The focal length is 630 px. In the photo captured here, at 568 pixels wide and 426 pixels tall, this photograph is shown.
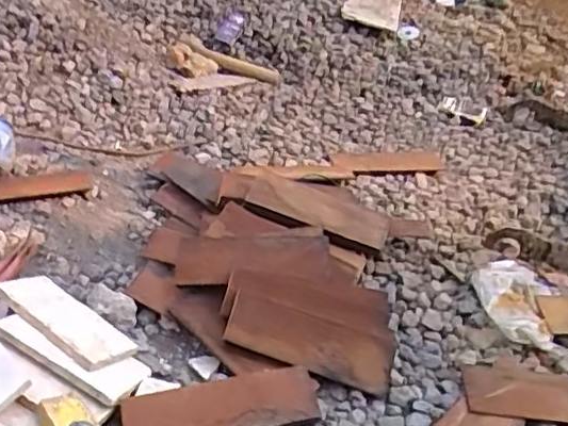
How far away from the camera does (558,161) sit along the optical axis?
55.86 inches

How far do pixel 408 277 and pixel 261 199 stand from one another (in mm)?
285

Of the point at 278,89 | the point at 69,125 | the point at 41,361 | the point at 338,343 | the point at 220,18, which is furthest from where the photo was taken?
the point at 220,18

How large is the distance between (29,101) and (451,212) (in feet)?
3.20

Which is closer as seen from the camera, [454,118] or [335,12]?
[454,118]

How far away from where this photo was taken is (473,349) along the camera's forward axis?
1.00m

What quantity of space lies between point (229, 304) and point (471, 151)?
756mm

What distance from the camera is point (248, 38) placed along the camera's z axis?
1890mm

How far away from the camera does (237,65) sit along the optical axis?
1.83 m

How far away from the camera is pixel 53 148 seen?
133.6 centimetres

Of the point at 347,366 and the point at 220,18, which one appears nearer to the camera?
the point at 347,366

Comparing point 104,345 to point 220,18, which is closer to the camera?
point 104,345

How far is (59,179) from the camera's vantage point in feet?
4.20

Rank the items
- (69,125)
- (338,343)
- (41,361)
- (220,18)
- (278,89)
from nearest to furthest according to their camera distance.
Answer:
(41,361), (338,343), (69,125), (278,89), (220,18)

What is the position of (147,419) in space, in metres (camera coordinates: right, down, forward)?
(-0.172, 0.260, 0.792)

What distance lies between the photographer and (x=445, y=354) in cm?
98.4

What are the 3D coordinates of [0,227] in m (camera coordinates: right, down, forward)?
(-0.506, 0.026, 1.109)

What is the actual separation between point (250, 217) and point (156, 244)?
6.97 inches

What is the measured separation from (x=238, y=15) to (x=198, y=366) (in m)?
1.36

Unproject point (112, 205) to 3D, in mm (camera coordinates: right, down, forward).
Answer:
(-343, -16, 1254)

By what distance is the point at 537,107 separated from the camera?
1561 millimetres

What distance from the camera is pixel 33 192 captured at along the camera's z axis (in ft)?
4.03

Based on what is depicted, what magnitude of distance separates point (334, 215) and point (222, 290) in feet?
0.77
